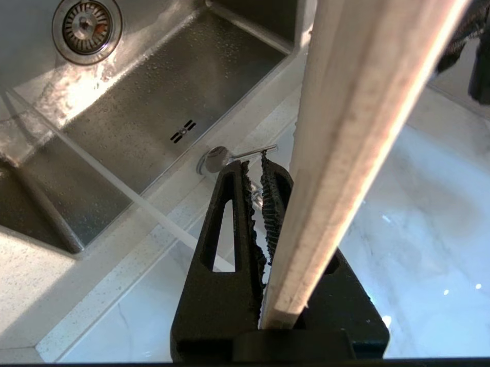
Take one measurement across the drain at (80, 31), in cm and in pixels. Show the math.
Physical size ≈ 11.0 cm
Opposite edges: (52, 31), (121, 31)
Size in the image = 121 − 52 = 69 px
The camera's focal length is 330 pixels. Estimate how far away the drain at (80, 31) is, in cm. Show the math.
Distance = focal length × physical size / size in the image = 330 × 11.0 / 69 = 52.6 cm
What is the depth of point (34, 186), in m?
0.54
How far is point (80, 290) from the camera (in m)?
0.53
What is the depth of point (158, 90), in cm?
58.8
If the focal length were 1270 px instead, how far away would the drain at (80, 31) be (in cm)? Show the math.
Distance = focal length × physical size / size in the image = 1270 × 11.0 / 69 = 202.5 cm
